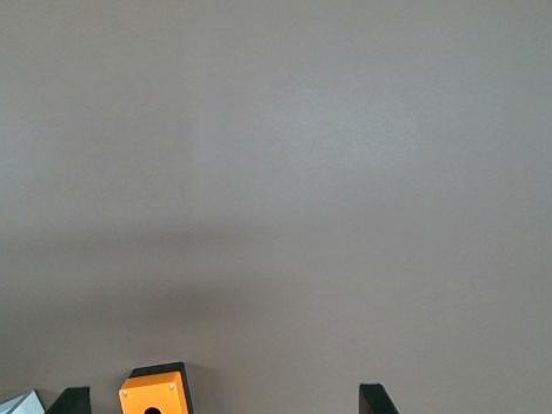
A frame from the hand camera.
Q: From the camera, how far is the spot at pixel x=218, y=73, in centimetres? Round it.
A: Somewhere near 57 centimetres.
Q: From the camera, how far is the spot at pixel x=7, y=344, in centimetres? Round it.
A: Somewhere near 59 centimetres.
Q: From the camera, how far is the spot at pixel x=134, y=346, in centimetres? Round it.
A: Somewhere near 60 centimetres.
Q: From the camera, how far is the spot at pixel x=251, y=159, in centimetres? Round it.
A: Somewhere near 58 centimetres.
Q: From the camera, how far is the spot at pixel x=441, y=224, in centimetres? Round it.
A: Somewhere near 59 centimetres.
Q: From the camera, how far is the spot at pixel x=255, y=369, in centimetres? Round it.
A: Somewhere near 61 centimetres.
